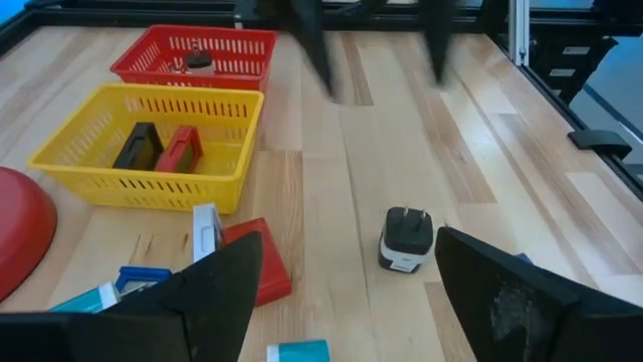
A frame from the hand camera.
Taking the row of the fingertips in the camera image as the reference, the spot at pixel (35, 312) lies below it.
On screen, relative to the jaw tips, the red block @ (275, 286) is lower.
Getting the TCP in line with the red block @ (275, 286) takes 4.3 centimeters to the left and 8.3 centimeters down.
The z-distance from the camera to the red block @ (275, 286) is 21.8 centimeters.
